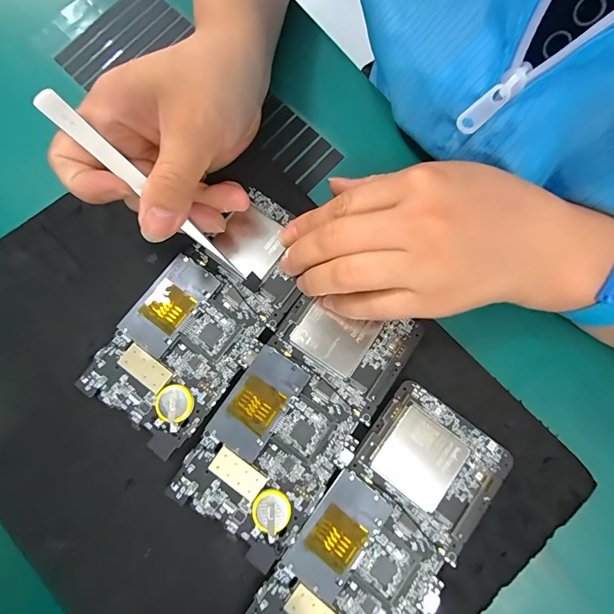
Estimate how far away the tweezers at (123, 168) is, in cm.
18.9
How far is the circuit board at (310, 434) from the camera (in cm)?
20.1
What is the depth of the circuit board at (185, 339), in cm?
21.0
